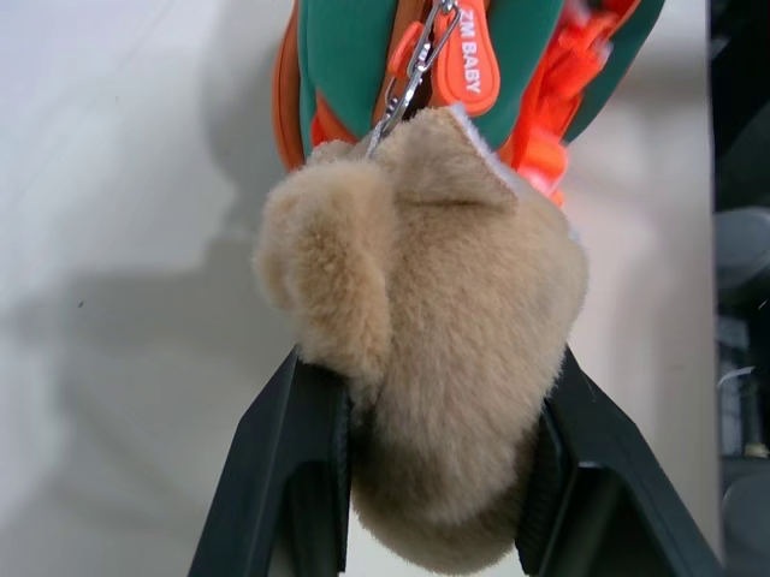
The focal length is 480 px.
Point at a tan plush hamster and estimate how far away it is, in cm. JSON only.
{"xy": [421, 361], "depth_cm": 6.3}
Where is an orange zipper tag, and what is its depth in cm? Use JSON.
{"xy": [465, 61], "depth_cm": 10.2}
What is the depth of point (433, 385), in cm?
6.3
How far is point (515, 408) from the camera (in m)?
0.06
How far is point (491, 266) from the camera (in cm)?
6.5
